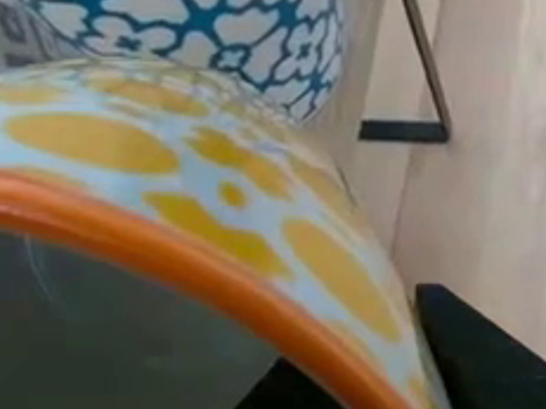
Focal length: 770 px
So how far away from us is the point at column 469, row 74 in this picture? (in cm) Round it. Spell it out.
forty centimetres

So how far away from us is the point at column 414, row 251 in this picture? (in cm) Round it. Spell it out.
thirty-seven centimetres

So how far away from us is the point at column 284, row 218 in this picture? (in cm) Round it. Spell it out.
nine centimetres

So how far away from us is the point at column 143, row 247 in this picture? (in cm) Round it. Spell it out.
seven centimetres

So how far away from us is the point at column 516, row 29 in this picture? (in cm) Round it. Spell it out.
forty centimetres

